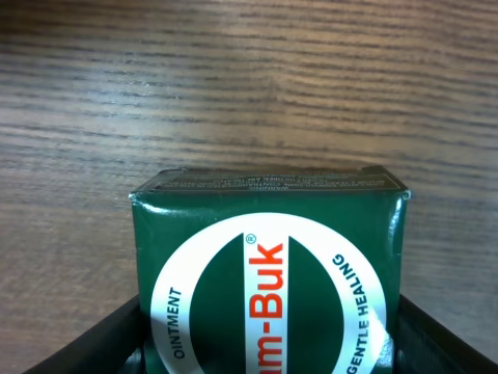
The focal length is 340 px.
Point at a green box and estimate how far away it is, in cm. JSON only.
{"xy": [268, 245], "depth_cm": 7.7}
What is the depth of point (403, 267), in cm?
10.9
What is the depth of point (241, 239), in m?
0.076
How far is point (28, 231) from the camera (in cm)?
11.1
